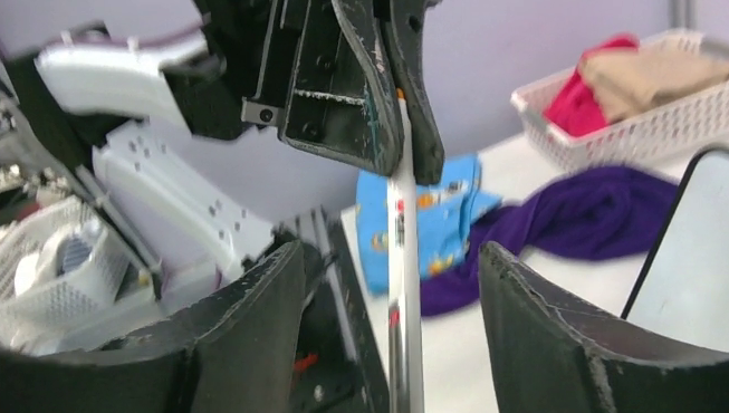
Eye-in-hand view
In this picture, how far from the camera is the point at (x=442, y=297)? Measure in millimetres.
551 millimetres from the camera.

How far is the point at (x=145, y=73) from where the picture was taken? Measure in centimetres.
It's about 37.1 centimetres away.

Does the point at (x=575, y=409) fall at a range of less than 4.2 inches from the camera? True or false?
true

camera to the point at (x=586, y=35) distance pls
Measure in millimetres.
800 millimetres from the camera.

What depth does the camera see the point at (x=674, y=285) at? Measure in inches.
Estimated at 13.5 inches.

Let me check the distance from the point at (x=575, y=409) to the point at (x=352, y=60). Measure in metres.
About 0.165 metres apart.

